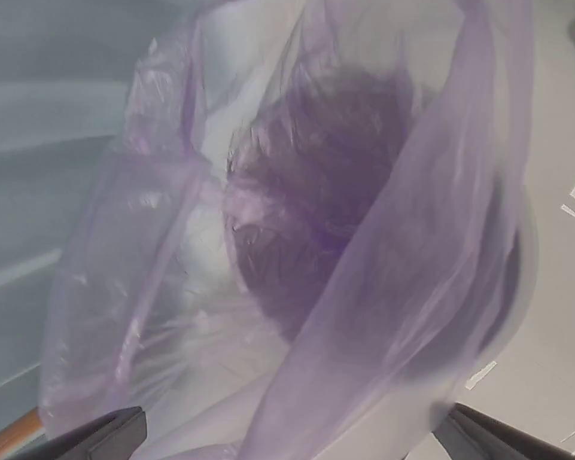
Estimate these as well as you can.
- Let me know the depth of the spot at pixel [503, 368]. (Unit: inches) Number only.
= 14.1
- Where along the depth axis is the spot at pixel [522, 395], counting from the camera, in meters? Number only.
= 0.346
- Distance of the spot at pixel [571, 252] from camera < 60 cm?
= yes
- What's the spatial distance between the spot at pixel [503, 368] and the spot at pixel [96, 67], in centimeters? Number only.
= 63.8
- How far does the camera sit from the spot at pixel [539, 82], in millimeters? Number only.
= 262
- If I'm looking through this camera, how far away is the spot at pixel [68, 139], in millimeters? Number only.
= 360
